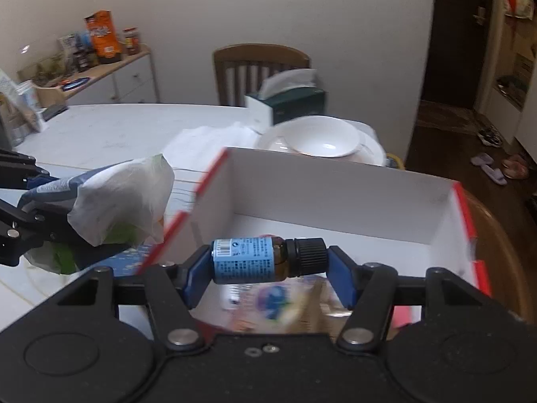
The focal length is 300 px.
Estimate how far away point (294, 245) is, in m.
0.14
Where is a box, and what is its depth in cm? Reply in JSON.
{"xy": [403, 220], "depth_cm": 34.3}
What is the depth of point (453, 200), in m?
0.29
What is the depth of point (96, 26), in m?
1.05
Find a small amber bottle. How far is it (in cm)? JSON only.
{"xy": [246, 259], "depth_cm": 13.6}
